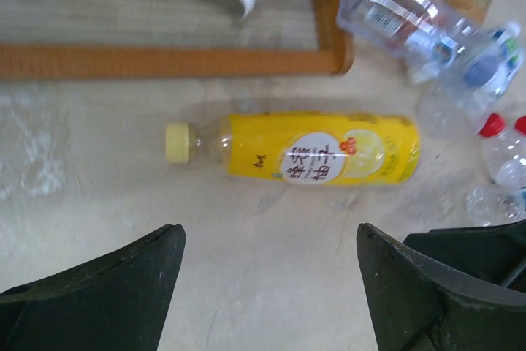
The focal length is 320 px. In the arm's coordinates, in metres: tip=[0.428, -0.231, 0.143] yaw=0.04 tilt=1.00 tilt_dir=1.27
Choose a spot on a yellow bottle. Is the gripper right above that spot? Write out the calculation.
Yellow bottle: pixel (300, 148)
Spot straight below the gripper: (203, 217)
Offset right in the image ~ 0.057 m
Offset up in the image ~ 0.055 m
Image right, in the arm's axes = (cos(yaw), sin(yaw)) = (cos(0.04), sin(0.04)) = (0.999, 0.040)
Image up, in the arm's axes = (-sin(yaw), cos(yaw)) = (-0.040, 0.999)
Move = offset right * image right + offset up * image up = 0.057 * (0.999, 0.040) + 0.055 * (-0.040, 0.999) = (0.055, 0.057) m
Target = tip + move = (0.428, -0.231) + (0.055, 0.057) = (0.483, -0.174) m
Distance to move = sqrt(0.055**2 + 0.057**2) = 0.079 m
Lined up (within 0.02 m)? 0.079 >= 0.02, so no
